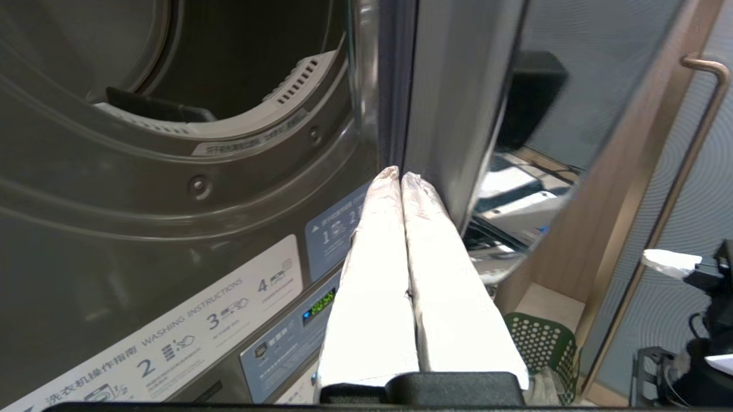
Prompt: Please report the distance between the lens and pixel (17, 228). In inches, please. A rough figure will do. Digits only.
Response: 10

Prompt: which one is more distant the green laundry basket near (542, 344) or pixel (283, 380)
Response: green laundry basket near (542, 344)

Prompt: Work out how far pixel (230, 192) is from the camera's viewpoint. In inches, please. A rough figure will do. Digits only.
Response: 16

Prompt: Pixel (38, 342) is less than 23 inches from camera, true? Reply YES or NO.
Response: YES.

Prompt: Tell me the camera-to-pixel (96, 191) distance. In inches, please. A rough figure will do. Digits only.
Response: 12

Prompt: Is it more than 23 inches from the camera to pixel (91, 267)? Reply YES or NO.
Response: NO.

